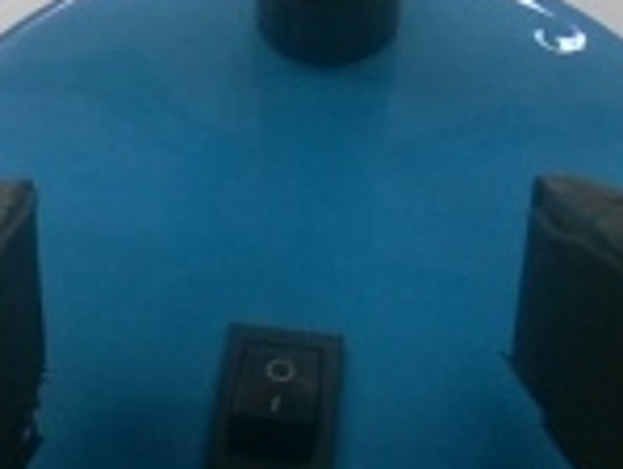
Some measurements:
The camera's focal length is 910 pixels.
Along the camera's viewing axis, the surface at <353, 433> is 11.0 cm out.
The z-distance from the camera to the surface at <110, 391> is 11.0 cm.
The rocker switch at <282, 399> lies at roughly 10.9 cm from the camera.
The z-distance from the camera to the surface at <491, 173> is 13.8 cm.
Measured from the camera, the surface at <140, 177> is 13.1 cm away.
